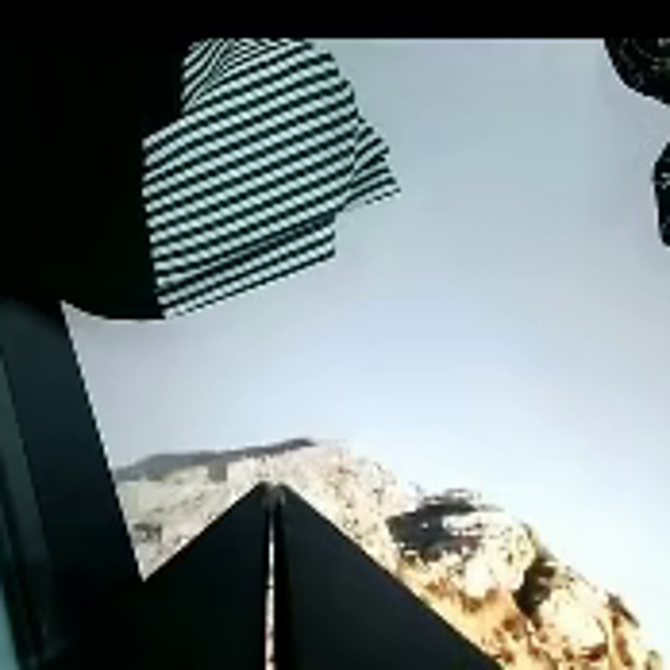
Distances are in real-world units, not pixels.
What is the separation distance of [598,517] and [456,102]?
270 mm

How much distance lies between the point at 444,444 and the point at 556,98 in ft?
0.791

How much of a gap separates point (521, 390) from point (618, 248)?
10.2cm

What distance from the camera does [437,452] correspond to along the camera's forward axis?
0.420 meters

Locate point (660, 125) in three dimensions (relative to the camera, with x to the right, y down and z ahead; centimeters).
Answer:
(18.1, -11.7, 52.4)

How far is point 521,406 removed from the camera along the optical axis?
43.5 cm

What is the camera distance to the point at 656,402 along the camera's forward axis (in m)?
0.432

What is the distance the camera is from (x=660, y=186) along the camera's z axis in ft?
1.626

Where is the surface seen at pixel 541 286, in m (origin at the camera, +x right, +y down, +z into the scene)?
(0.107, -0.024, 0.472)

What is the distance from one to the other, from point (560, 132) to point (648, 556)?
0.255 metres

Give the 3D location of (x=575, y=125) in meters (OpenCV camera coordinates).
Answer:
(0.138, -0.120, 0.534)

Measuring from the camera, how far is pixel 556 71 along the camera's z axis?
56.0 centimetres

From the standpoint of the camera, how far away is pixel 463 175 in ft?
1.696

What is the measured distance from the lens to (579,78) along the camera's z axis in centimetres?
55.3

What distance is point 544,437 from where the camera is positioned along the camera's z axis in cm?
42.6

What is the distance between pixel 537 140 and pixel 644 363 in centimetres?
15.6

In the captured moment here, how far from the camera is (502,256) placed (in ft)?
1.589

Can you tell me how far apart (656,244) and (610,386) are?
91 mm
